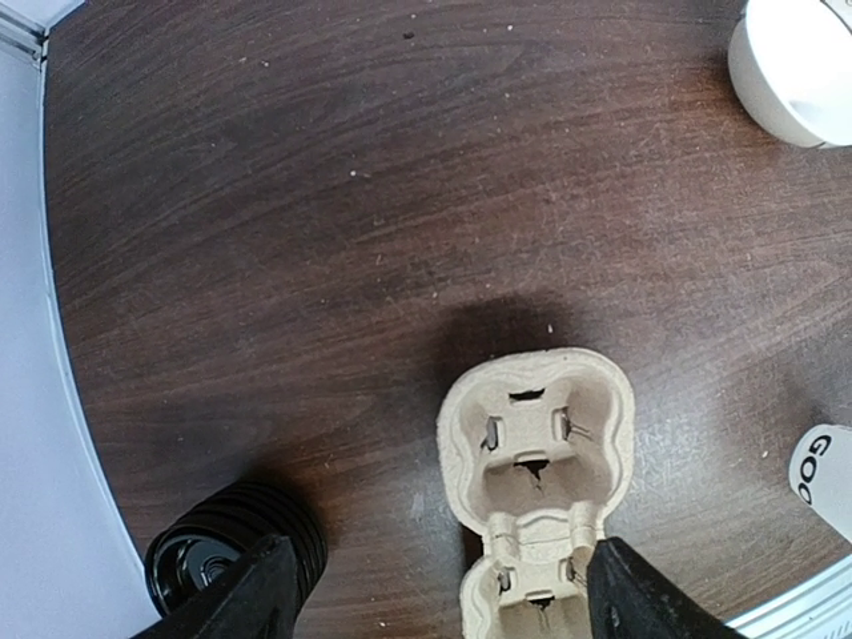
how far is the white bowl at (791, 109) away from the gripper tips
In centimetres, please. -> about 28.7 cm
